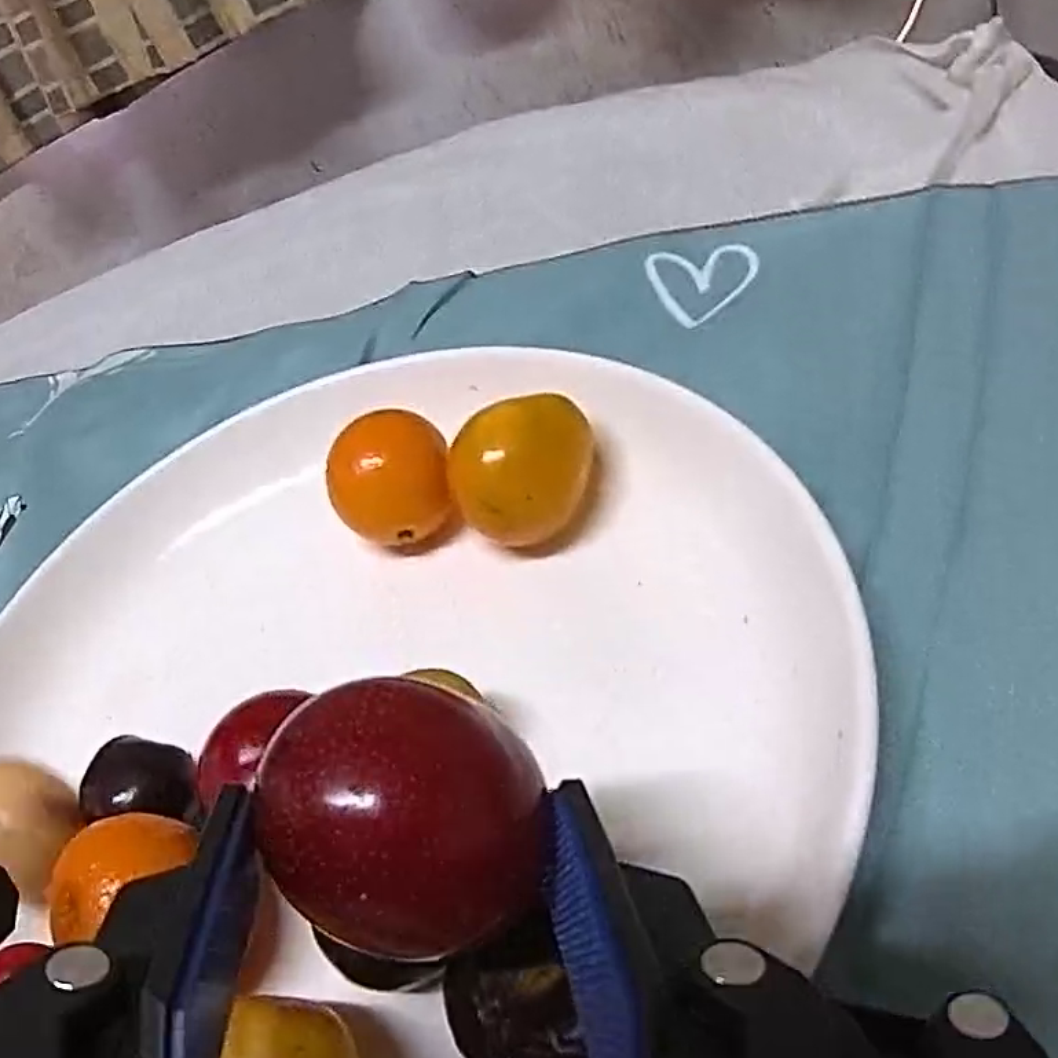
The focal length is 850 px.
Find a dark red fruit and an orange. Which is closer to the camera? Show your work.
Dark red fruit: pixel (229, 758), depth ≈ 17.3 cm
Orange: pixel (390, 497), depth ≈ 23.3 cm
Comparison: 17.3 < 23.3
Closer: dark red fruit
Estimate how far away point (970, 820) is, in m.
0.132
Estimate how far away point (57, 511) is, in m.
0.357
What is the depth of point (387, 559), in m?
0.252
